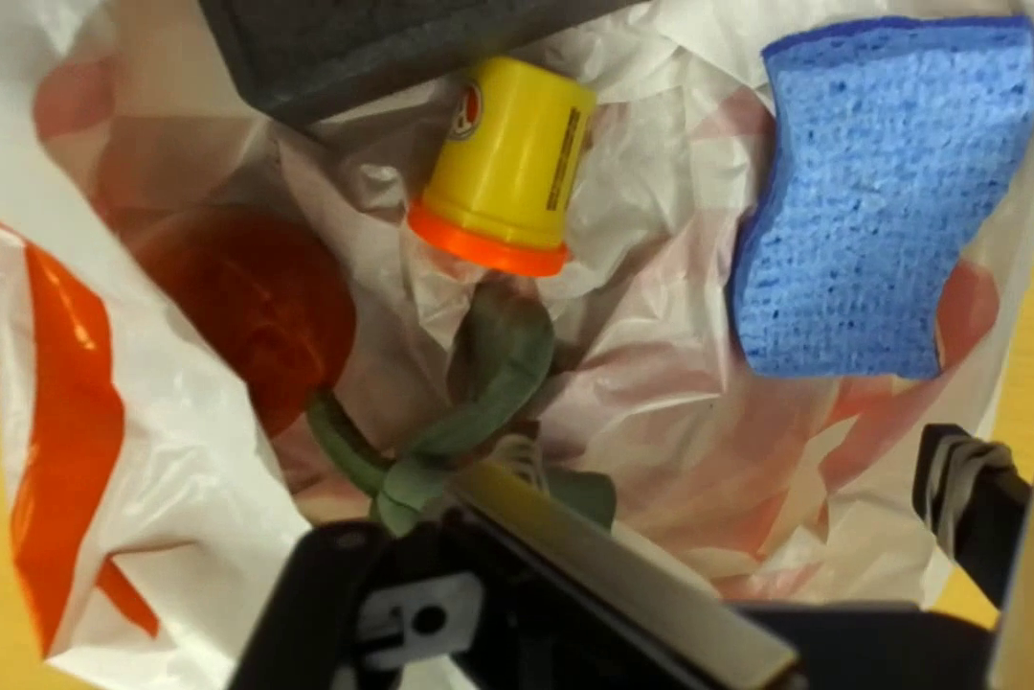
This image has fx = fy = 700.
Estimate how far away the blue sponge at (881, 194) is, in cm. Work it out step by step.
Actual span ≈ 6.8 cm
Edge pixels: (768, 178), (993, 210)
Apparent span = sqrt((993 - 768)^2 + (210 - 178)^2) = 227 px
Depth = focal length * actual span / apparent span = 700 * 6.8 / 227 = 21.0 cm
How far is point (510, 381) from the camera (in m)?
0.224
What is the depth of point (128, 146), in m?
0.209
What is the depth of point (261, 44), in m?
0.172
